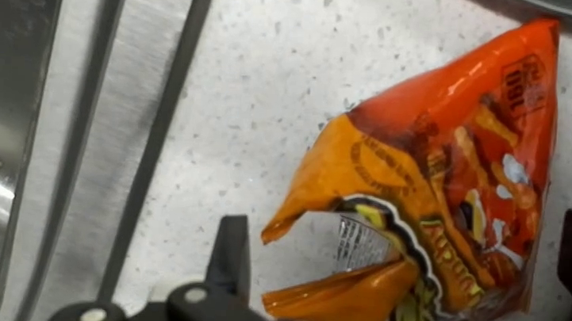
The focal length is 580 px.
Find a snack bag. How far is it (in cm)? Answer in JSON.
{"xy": [454, 170], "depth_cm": 16.4}
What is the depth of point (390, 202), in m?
0.151
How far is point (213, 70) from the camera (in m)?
0.213
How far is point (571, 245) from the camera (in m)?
0.155
